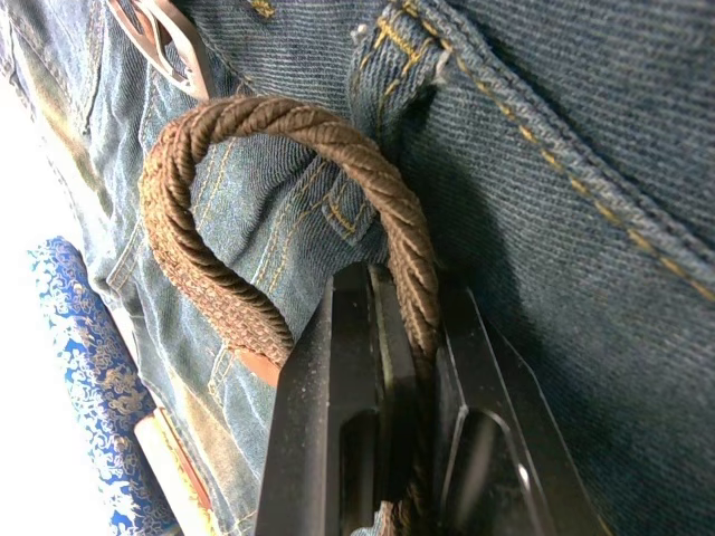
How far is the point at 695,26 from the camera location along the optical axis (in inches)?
1.97

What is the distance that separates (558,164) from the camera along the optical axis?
0.064 metres

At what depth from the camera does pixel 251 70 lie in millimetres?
115

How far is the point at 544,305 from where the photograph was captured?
0.247 feet

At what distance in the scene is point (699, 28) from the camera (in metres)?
0.050

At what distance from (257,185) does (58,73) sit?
22.7 centimetres

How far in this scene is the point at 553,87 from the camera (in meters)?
0.062

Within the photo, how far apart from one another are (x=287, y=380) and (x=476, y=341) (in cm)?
2.8

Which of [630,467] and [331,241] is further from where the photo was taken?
[331,241]

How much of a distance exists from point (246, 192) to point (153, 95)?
0.269 ft

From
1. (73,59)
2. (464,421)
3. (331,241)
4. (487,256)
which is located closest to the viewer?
(464,421)

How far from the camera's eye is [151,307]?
10.47 inches

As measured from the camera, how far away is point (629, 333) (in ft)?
0.214

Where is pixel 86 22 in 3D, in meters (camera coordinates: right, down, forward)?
(-0.127, -0.114, 0.202)

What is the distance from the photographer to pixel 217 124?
6.6cm

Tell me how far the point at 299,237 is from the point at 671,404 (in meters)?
0.088

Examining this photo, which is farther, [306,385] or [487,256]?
[487,256]

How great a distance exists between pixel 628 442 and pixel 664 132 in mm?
49

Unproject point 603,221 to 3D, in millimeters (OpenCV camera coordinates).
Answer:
(35, -6, 62)

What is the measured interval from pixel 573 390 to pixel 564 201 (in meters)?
0.034

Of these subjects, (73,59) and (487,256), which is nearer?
(487,256)

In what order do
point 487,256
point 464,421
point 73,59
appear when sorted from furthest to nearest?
point 73,59 > point 487,256 > point 464,421

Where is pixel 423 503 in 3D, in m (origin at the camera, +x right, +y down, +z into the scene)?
(0.010, 0.036, 0.065)
